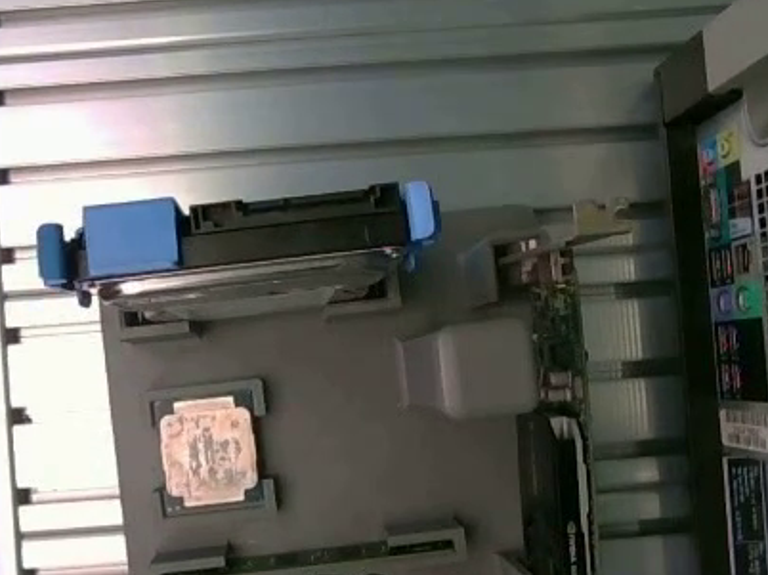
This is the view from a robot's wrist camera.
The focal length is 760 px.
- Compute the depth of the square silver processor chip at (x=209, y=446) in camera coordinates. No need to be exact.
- It's roughly 35 centimetres from the lens.
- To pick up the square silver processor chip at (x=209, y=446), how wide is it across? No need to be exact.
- Around 4 centimetres, I'd say.
